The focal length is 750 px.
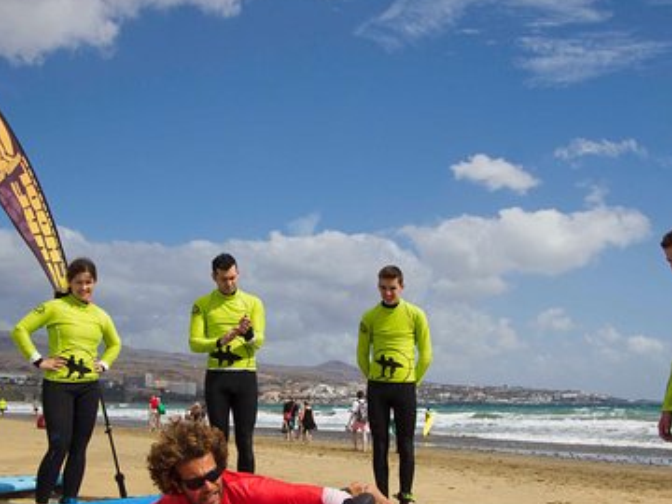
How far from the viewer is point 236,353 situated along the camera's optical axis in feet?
19.4

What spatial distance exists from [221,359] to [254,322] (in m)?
0.40

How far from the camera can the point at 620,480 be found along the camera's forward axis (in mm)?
12560

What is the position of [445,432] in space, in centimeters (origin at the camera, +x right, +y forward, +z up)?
(540, 3642, -886)

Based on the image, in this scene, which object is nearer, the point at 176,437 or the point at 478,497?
the point at 176,437

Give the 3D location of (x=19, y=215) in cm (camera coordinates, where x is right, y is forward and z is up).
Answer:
(-280, 697, 32)

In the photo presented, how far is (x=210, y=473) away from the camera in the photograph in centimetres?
333

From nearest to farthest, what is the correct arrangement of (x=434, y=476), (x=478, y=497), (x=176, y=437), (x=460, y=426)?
(x=176, y=437)
(x=478, y=497)
(x=434, y=476)
(x=460, y=426)

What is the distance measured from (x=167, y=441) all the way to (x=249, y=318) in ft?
8.69

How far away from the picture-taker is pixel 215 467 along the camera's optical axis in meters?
3.36

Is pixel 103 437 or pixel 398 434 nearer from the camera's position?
pixel 398 434

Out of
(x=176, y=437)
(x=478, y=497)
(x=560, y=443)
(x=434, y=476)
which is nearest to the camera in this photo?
(x=176, y=437)

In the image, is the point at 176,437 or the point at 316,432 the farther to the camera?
the point at 316,432

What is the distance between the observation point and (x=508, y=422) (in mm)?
44783

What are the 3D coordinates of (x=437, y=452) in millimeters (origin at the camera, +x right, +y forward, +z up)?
(2759, 19991, -5411)

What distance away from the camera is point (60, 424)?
5899 millimetres

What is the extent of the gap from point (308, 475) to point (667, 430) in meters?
6.91

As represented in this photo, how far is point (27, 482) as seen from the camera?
734 centimetres

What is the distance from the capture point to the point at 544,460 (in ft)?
59.1

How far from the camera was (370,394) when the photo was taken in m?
5.97

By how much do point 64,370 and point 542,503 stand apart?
5117 mm

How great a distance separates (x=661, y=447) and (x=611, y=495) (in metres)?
16.0

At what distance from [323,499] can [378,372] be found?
8.35 ft
